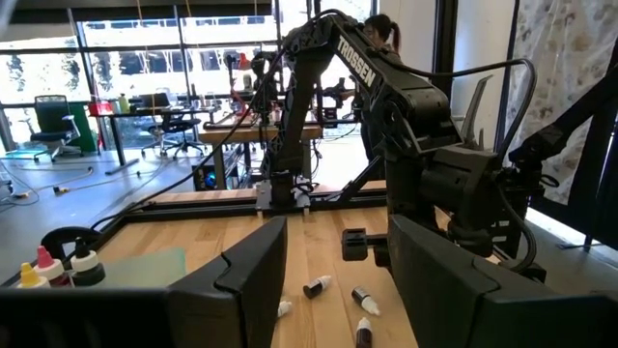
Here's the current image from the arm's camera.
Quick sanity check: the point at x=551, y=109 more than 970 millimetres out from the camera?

Yes.

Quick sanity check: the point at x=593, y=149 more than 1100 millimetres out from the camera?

Yes.

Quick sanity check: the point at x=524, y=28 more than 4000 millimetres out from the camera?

No.

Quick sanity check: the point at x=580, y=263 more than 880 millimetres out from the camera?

Yes.

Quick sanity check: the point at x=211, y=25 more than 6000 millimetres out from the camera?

No.

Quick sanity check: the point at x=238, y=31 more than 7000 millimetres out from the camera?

No.

